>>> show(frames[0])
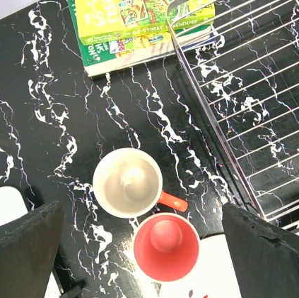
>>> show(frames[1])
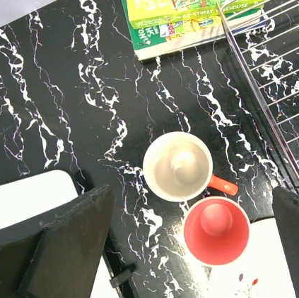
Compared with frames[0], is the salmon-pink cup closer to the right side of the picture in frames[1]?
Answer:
yes
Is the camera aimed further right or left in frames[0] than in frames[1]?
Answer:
right
